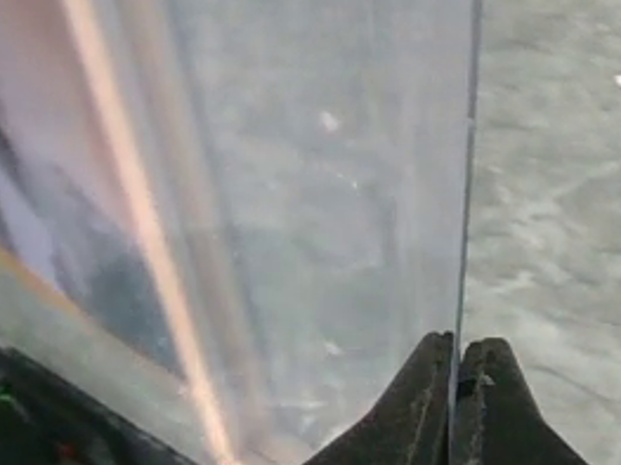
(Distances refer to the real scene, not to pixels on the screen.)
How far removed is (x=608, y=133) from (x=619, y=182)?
11 mm

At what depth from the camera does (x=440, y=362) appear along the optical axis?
12.9cm

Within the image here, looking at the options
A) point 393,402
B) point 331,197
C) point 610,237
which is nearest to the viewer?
point 393,402

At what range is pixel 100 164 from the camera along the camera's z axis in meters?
0.388

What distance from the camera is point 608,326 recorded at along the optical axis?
0.229 meters

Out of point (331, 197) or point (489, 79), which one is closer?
point (489, 79)

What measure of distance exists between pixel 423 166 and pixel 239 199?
9.3 centimetres

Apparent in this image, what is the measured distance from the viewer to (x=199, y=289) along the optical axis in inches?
15.15

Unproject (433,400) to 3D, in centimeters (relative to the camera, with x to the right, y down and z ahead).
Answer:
(1.4, 1.9, 11.4)

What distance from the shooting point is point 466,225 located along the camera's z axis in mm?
250

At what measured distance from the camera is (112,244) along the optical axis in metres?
0.422

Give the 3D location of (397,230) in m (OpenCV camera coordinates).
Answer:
(0.024, -0.001, 0.272)

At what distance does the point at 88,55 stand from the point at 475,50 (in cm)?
17.2

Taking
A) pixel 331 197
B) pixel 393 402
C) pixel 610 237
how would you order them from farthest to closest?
pixel 331 197 → pixel 610 237 → pixel 393 402

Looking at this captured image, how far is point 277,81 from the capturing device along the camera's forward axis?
27.9 centimetres

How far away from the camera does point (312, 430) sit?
15.13 inches

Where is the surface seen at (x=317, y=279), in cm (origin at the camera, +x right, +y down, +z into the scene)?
(0.3, 1.4, 31.9)

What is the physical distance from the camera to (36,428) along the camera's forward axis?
63.9 centimetres

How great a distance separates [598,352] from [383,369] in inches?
3.74

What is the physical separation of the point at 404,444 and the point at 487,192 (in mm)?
144

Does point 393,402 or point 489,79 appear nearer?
point 393,402

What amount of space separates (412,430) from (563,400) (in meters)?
0.164
